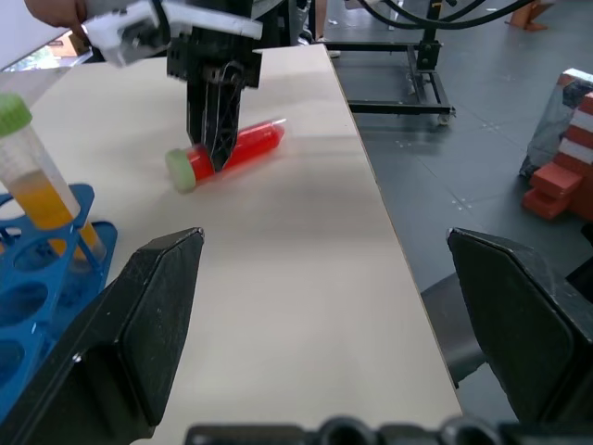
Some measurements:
Question: Can you tell if the red tube seen at (243, 149) is more than 70 centimeters away from the camera?
A. Yes
B. No
Answer: B. No

Question: Quick one: depth of point (545, 300)?
A. 3.2 centimeters
B. 6.4 centimeters
C. 1.6 centimeters
Answer: B. 6.4 centimeters

Question: Please give distance of point (151, 275) from the red tube seen at (243, 149).
A. 26.8 centimeters
B. 39.1 centimeters
Answer: A. 26.8 centimeters

Question: Would point (151, 275) be farther from the viewpoint than point (246, 49)?
A. Yes
B. No
Answer: B. No

Question: Find the distance between point (220, 104) and the camera.
A. 13.4 centimeters
B. 27.8 centimeters
Answer: B. 27.8 centimeters

Question: What depth would a depth sensor at the camera report for point (209, 136)?
A. 29.8 centimeters
B. 7.5 centimeters
C. 11.9 centimeters
D. 18.8 centimeters
Answer: A. 29.8 centimeters

Question: Is point (107, 265) or is point (96, 24) the farther one from the camera?
A. point (107, 265)
B. point (96, 24)
Answer: A. point (107, 265)

